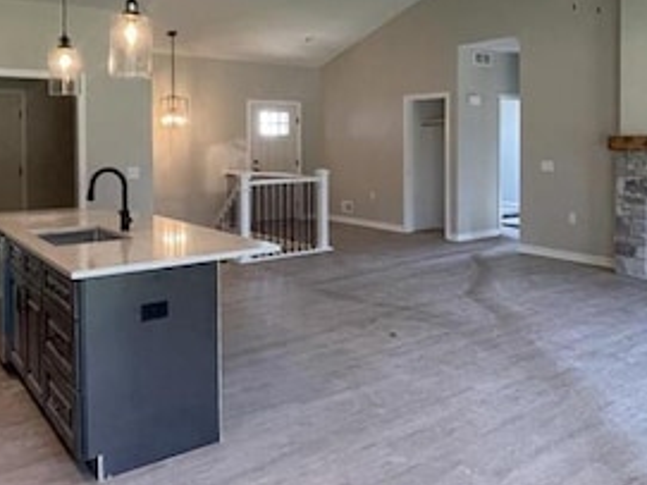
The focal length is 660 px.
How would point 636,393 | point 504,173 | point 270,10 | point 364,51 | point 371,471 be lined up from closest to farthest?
point 371,471 < point 636,393 < point 270,10 < point 364,51 < point 504,173

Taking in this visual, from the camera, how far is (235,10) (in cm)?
825

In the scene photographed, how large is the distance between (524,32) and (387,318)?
4235mm

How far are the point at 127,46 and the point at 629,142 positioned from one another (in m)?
4.94

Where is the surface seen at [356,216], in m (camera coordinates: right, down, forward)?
(0.58, -0.48, 10.52)

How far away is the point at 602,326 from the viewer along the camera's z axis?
4940mm

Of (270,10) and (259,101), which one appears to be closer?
(270,10)

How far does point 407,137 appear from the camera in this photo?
30.7 ft

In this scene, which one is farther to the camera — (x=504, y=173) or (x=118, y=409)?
(x=504, y=173)

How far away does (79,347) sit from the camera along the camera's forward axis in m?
2.94

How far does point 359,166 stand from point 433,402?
7.03 metres

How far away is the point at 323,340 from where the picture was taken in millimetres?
4804

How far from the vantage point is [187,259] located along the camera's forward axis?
9.95ft

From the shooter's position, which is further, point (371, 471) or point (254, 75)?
point (254, 75)

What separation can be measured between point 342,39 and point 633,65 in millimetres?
4810

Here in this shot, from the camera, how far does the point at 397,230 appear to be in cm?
966

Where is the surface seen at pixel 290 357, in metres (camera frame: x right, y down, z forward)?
(-0.19, 0.70, 4.49)

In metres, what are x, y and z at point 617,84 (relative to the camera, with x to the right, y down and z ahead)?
(3.10, -1.66, 6.52)

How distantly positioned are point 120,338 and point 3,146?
710 cm

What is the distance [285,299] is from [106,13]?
312 centimetres

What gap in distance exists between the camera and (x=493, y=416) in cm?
349

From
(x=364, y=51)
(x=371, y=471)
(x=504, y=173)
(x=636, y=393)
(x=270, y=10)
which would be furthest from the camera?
(x=504, y=173)

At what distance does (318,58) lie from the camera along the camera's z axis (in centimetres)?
1057
